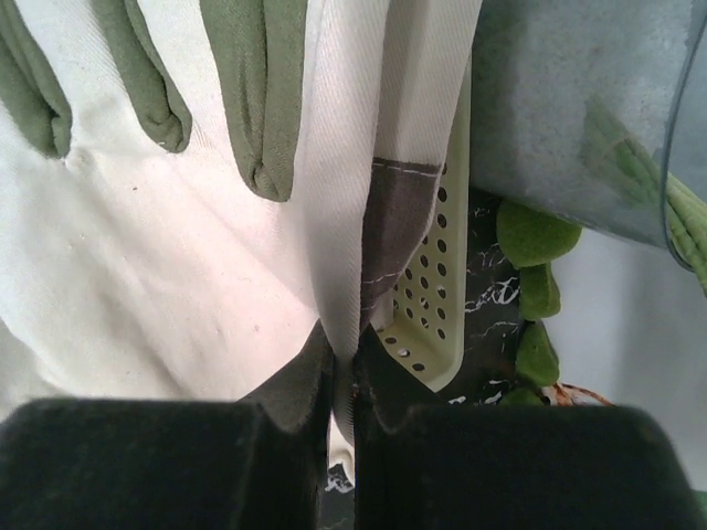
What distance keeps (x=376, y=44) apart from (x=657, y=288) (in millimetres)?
358

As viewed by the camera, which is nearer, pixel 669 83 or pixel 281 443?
pixel 281 443

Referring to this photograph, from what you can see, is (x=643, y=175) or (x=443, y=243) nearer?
(x=643, y=175)

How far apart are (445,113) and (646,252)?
318mm

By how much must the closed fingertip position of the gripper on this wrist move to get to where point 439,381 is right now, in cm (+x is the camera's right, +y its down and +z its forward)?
(5.4, 4.8, 11.4)

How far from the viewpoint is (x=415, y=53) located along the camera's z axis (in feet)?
0.28

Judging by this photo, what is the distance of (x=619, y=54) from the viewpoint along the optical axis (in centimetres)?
17.2

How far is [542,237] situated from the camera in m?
0.34

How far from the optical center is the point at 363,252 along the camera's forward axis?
0.10 meters

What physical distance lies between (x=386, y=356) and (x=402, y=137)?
51 mm

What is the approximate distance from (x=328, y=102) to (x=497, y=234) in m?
0.31

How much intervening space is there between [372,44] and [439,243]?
18.1 centimetres

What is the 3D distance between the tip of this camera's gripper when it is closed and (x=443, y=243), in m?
0.12

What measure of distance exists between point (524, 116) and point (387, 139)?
147 millimetres

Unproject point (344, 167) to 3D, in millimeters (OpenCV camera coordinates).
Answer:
(-2, -20, 83)

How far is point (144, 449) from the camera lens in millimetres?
31

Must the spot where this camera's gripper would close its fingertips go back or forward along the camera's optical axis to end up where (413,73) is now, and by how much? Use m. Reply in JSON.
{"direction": "back", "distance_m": 0.062}

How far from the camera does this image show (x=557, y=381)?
44.0 cm

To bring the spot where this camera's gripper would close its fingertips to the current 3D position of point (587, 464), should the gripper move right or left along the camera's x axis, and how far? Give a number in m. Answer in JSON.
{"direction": "right", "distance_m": 0.019}

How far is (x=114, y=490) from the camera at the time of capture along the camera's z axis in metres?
0.03

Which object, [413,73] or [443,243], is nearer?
[413,73]

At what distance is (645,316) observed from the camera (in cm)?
35.3

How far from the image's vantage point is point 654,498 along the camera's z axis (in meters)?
0.03

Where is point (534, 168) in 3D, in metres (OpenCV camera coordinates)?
(0.093, -0.052, 0.223)

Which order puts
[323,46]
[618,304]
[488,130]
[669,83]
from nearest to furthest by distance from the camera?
[323,46], [669,83], [488,130], [618,304]

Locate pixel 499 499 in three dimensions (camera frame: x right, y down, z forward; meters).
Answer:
(0.010, 0.015, 0.029)

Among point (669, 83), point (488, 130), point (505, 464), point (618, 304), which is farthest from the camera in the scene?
point (618, 304)
